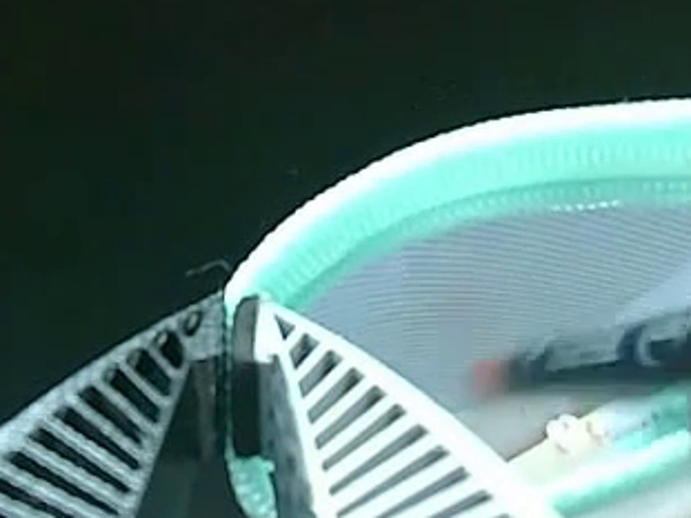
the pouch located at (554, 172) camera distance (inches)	6.0
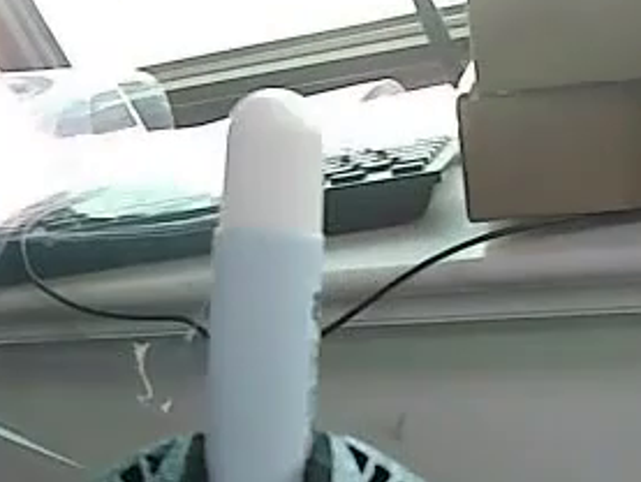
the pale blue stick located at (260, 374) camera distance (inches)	5.2
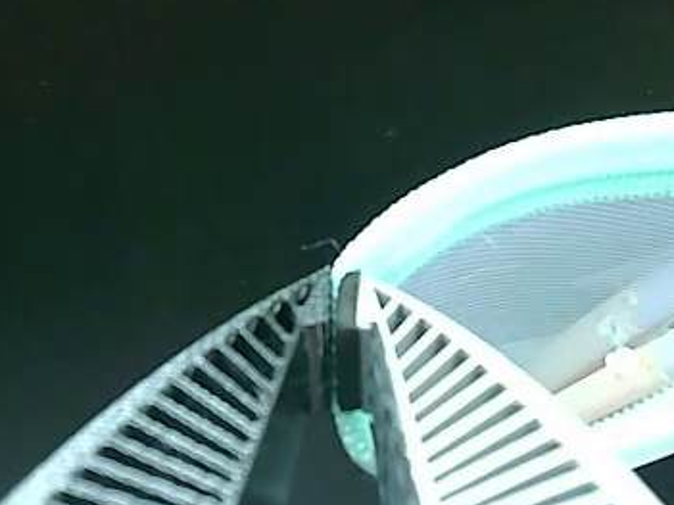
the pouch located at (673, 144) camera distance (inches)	5.9
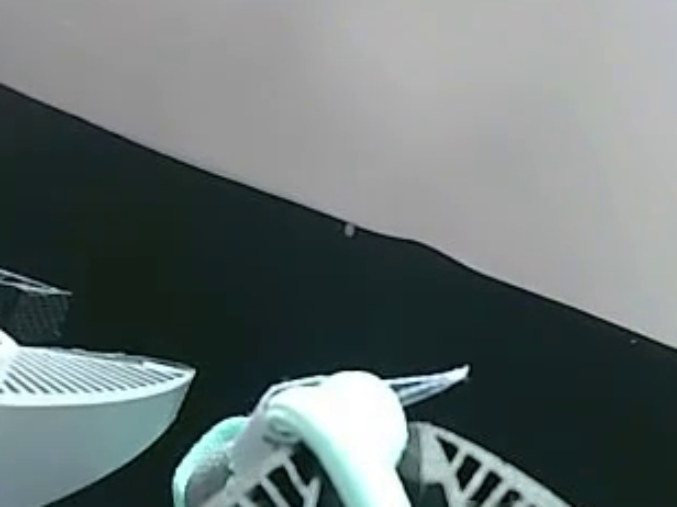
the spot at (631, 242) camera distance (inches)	19.5
